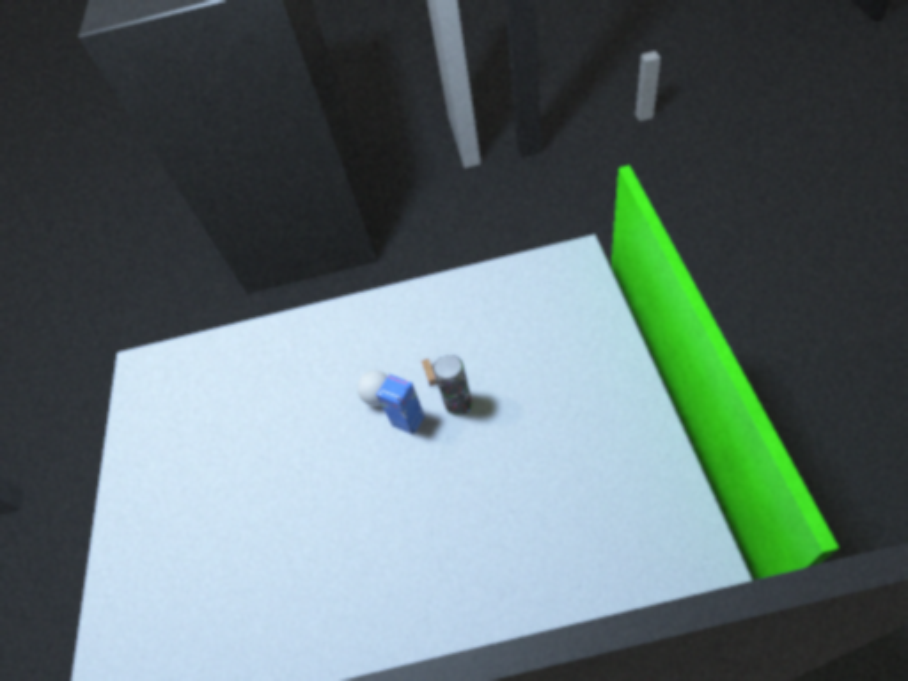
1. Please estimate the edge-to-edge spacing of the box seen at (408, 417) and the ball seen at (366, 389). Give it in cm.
2.2
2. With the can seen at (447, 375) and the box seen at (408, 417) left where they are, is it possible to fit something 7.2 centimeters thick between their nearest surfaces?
Nope.
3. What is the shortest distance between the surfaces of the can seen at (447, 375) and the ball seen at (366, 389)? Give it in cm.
9.6
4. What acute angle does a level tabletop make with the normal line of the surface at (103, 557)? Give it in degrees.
90
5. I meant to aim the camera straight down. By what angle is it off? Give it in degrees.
36
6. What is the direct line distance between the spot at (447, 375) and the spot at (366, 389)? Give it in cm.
18.0
